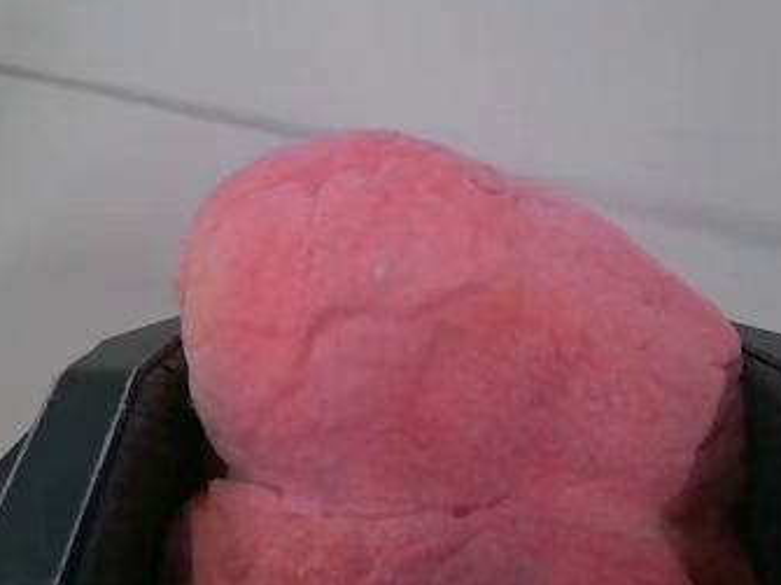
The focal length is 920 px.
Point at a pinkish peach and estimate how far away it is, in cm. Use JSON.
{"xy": [448, 499], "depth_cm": 6.8}
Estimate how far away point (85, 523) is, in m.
0.062
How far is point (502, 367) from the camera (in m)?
0.070
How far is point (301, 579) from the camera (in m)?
0.065
